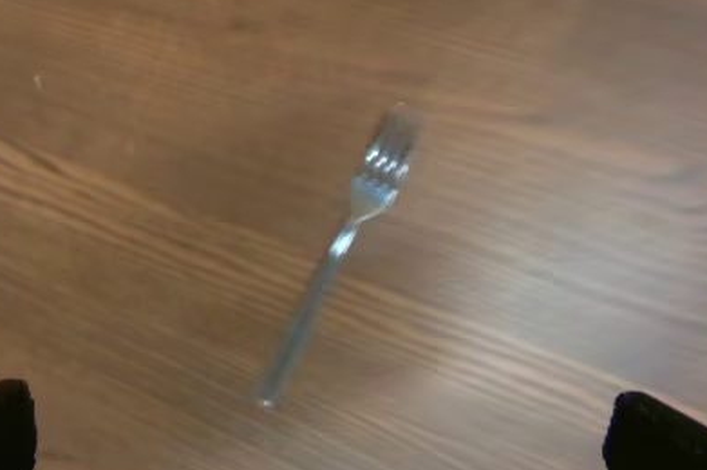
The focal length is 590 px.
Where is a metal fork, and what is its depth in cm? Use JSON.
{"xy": [380, 176], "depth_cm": 33.8}
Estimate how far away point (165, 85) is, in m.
0.361
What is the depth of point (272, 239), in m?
0.343
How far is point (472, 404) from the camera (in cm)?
32.1
